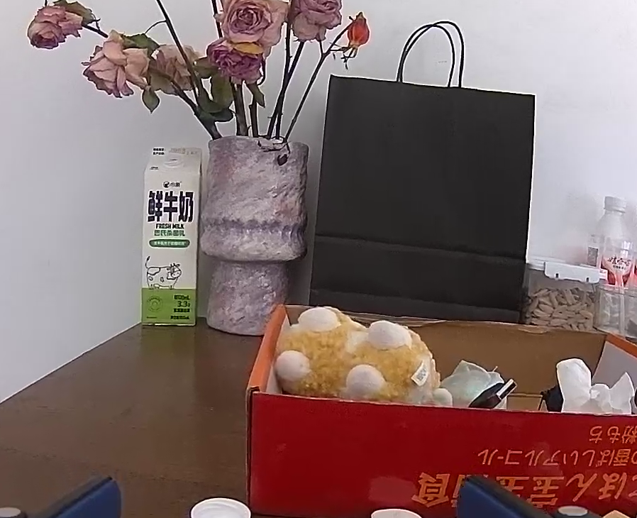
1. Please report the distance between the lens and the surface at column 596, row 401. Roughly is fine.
Roughly 30 centimeters from the viewpoint.
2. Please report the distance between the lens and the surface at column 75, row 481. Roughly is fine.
Roughly 27 centimeters from the viewpoint.
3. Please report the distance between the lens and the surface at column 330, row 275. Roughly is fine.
Roughly 62 centimeters from the viewpoint.
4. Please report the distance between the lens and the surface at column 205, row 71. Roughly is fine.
Roughly 61 centimeters from the viewpoint.
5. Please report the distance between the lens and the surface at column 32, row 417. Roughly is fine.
Roughly 34 centimeters from the viewpoint.
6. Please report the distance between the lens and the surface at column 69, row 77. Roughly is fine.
Roughly 75 centimeters from the viewpoint.
